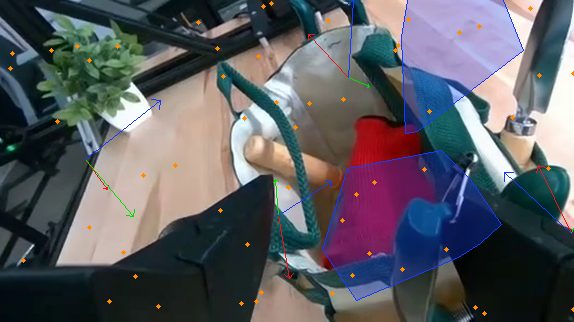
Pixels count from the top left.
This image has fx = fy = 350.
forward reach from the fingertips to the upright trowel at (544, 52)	7.3 centimeters
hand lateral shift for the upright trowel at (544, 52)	Right by 9.3 centimeters
